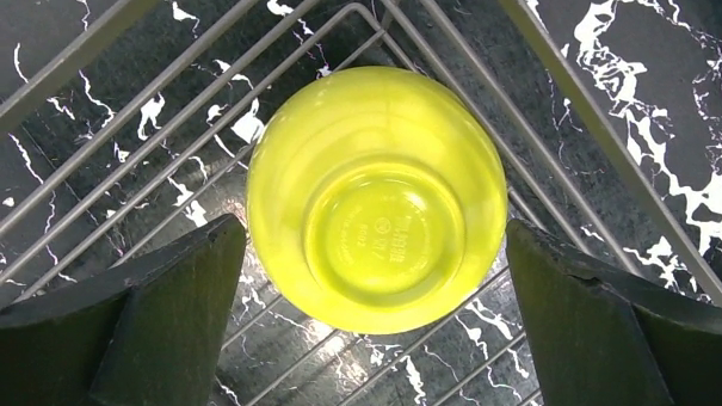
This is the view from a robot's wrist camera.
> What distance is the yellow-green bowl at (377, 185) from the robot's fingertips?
~1.4 centimetres
